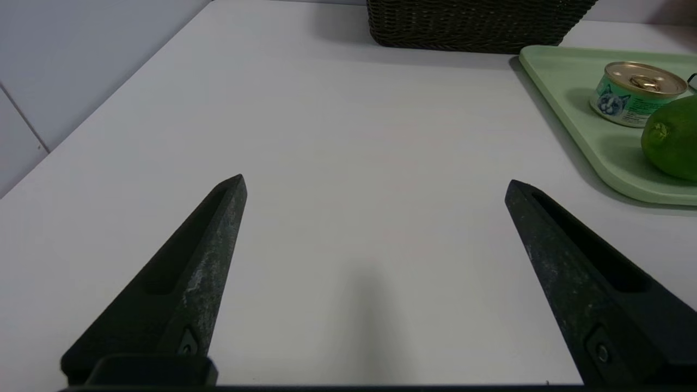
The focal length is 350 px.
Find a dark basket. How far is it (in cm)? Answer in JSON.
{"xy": [492, 26], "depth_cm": 40.9}
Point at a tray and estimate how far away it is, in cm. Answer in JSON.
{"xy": [564, 68], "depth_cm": 40.9}
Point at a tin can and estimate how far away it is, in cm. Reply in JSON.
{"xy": [637, 86], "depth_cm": 31.0}
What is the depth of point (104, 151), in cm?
26.7
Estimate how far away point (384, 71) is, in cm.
38.6
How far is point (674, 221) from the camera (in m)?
0.240
